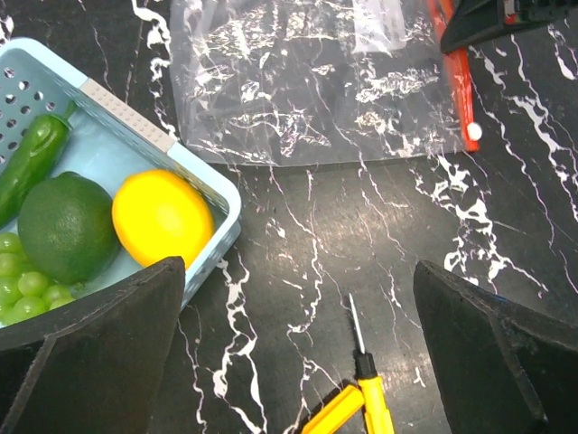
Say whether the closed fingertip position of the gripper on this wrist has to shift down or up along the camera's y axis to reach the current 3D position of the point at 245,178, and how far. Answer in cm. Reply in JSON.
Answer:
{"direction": "up", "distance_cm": 5.3}

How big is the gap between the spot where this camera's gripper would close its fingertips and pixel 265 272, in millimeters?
183

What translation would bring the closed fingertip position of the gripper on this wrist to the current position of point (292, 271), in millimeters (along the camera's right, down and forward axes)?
(0, 27, 179)

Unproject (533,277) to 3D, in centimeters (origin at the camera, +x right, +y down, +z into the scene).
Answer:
(21.1, 5.2, 32.6)

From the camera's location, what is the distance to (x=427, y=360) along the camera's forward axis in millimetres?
312

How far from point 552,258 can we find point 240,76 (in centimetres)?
32.4

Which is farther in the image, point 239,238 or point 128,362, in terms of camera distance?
point 239,238

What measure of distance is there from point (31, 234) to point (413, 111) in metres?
0.326

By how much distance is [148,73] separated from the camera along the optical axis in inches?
14.50

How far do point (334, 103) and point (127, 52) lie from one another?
0.201 meters

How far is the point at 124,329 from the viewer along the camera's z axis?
0.101 meters

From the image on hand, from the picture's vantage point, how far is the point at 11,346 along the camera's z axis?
6.7 centimetres

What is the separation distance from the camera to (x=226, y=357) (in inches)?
12.39

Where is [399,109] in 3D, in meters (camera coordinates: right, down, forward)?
(0.103, -0.099, 0.359)

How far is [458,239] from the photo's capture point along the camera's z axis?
1.093 feet

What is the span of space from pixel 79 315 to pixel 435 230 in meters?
0.302

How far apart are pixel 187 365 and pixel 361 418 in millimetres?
144

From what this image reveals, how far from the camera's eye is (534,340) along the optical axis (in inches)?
2.81

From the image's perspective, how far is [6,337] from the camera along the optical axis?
0.076 m

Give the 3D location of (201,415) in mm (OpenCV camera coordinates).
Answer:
(-68, 156, 306)

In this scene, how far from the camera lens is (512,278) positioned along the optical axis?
0.326 m

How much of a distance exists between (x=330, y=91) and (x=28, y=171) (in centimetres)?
26.4

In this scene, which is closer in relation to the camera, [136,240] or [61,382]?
[61,382]

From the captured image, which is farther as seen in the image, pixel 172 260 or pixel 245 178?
pixel 245 178

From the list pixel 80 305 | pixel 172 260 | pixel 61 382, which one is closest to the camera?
pixel 61 382

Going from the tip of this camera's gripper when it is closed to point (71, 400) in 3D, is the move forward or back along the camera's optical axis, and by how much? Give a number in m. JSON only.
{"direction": "back", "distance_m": 0.070}

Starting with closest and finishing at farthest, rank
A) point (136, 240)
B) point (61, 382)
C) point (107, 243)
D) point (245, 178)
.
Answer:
point (61, 382) → point (136, 240) → point (107, 243) → point (245, 178)
